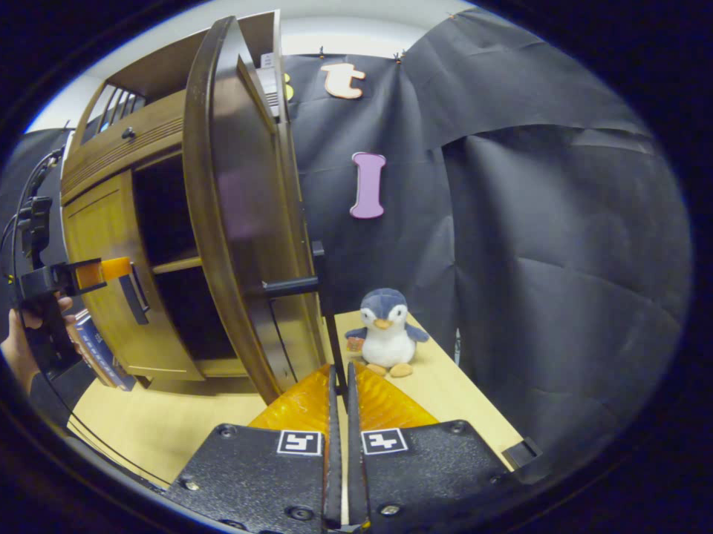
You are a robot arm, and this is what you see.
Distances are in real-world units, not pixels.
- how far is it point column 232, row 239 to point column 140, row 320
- Approx. 37.8cm.
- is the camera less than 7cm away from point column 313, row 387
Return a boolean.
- False
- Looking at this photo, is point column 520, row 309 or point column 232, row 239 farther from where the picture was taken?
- Point column 520, row 309.
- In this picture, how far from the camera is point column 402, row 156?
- Approx. 91.7cm.
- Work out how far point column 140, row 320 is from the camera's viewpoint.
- Approx. 27.8cm.
